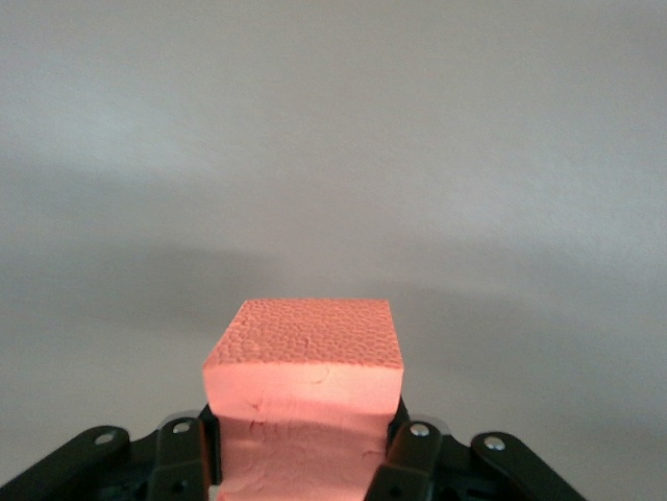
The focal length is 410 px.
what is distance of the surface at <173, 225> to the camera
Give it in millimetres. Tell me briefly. The depth of the surface at <173, 225> is 333 mm.
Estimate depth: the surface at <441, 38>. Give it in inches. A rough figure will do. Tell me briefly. From where the picture was taken, the surface at <441, 38> is about 12 in away.
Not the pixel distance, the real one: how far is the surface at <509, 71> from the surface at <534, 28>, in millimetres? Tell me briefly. The distance from the surface at <509, 71> to the surface at <534, 28> is 37 mm.
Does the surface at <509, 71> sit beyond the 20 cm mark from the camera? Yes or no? yes
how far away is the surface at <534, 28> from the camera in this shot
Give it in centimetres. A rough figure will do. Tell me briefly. Measured from the camera, the surface at <534, 28> is 31 cm away.
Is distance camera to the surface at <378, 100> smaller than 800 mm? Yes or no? yes
